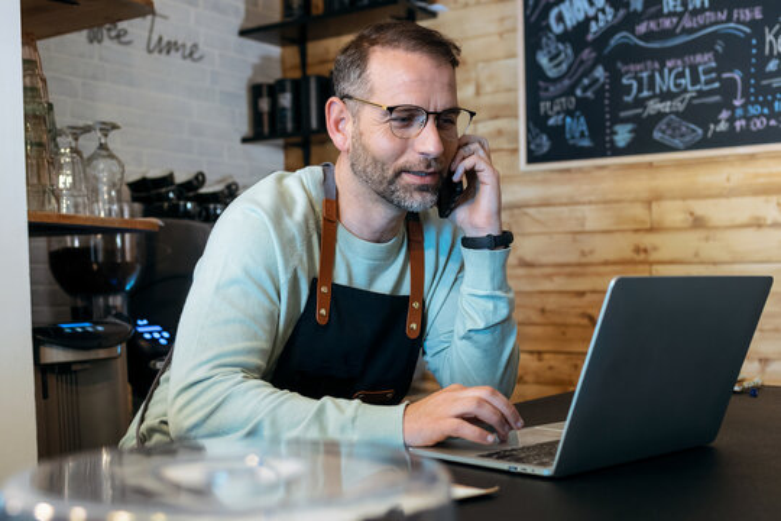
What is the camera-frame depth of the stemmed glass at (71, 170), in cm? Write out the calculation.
Edges: (74, 125), (71, 214)
True span across the view ≈ 25.4 cm
Span in the image = √((74 - 71)² + (214 - 125)²) = 89 px
Focal length ≈ 820 px
Depth = focal length × true span / span in the image = 820 × 25.4 / 89 = 234.0 cm
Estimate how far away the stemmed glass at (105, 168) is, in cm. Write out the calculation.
Edges: (105, 121), (105, 216)
True span across the view ≈ 30.1 cm
Span in the image = 216 - 121 = 95 px
Depth = focal length × true span / span in the image = 820 × 30.1 / 95 = 259.8 cm
